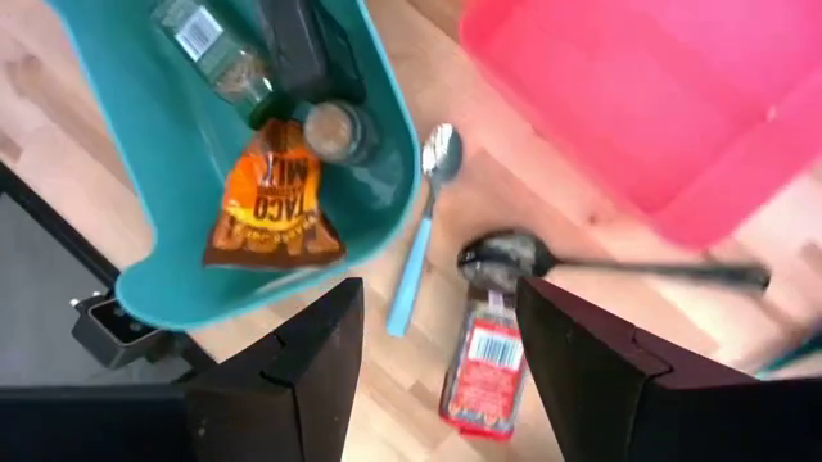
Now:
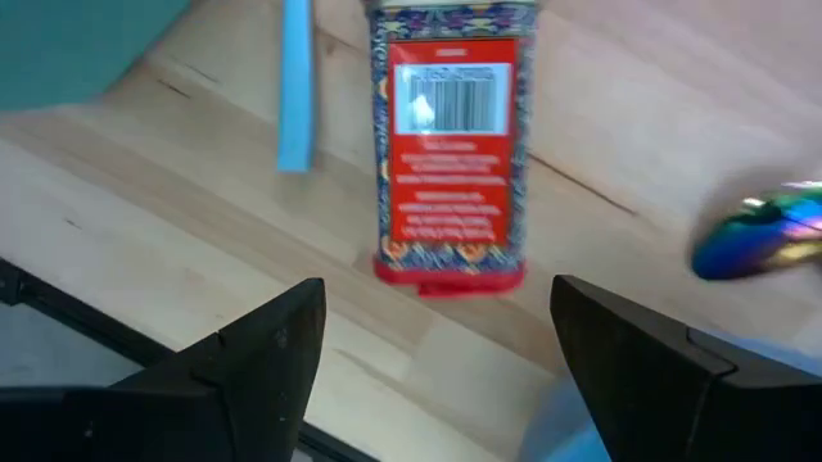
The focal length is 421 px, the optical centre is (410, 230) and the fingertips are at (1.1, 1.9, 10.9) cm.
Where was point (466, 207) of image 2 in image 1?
[492, 398]
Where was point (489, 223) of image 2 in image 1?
[501, 409]
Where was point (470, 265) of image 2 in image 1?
[488, 425]
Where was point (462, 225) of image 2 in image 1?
[488, 407]
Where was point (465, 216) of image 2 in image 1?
[491, 403]
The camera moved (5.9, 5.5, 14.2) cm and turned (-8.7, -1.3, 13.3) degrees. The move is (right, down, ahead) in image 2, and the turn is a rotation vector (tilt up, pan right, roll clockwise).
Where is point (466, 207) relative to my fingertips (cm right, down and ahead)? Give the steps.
Same point in image 1: (492, 398)
Lens distortion: small
Without the rotation = (492, 398) rotated by (8.7, 1.3, -13.3) degrees = (526, 306)
Parallax in y = 306 - 207 = 99 px
Pixels from centre = 306 - 230 = 76 px
Depth = (focal length × move down - pixels from centre × move ahead) / parallax = (421 × 5.5 - 76 × 14.2) / 99 = (2315.5 - 1079.2) / 99 = 1236.3 / 99 = 12.5 cm
Right of the camera = (x - centre x) × depth / focal length = (466 - 410) × 12.5 / 421 = 1.7 cm
Down from the camera = (y - centre y) × depth / focal length = (207 - 230) × 12.5 / 421 = -0.7 cm
From the fingertips = (right, down, depth) - fingertips = (1.7, -0.7, 12.5) - (1.1, 1.9, 10.9) = (0.6, -2.6, 1.6) cm
Is that point where the fingertips would close? no
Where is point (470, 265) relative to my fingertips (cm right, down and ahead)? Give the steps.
Same point in image 1: (488, 425)
Lens distortion: small
Without the rotation = (488, 425) rotated by (8.7, 1.3, -13.3) degrees = (527, 331)
Parallax in y = 331 - 265 = 66 px
Pixels from centre = 331 - 230 = 101 px
Depth = (focal length × move down - pixels from centre × move ahead) / parallax = (421 × 5.5 - 101 × 14.2) / 66 = (2315.5 - 1434.2) / 66 = 881.3 / 66 = 13.4 cm
Right of the camera = (x - centre x) × depth / focal length = (470 - 410) × 13.4 / 421 = 1.9 cm
Down from the camera = (y - centre y) × depth / focal length = (265 - 230) × 13.4 / 421 = 1.1 cm
From the fingertips = (right, down, depth) - fingertips = (1.9, 1.1, 13.4) - (1.1, 1.9, 10.9) = (0.8, -0.8, 2.5) cm
Is that point where the fingertips would close? no
